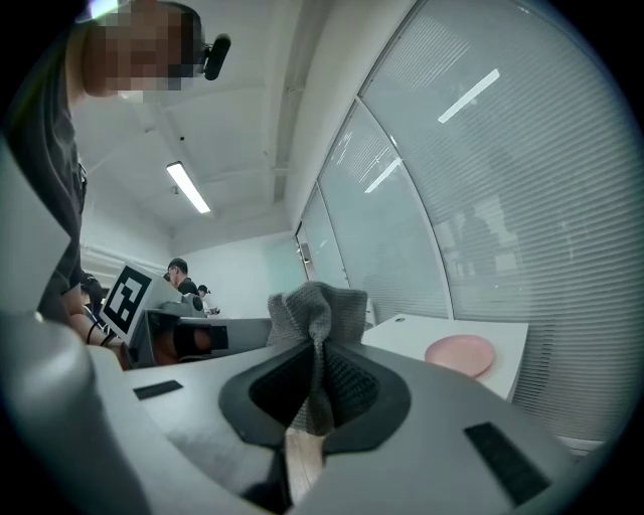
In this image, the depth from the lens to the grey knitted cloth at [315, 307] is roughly 0.110 m.
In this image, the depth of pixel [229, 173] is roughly 2.373 m.
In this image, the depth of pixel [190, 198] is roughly 1.848 m.
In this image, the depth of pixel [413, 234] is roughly 0.817 m.
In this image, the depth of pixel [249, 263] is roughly 3.272 m.
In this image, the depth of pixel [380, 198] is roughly 0.981 m.
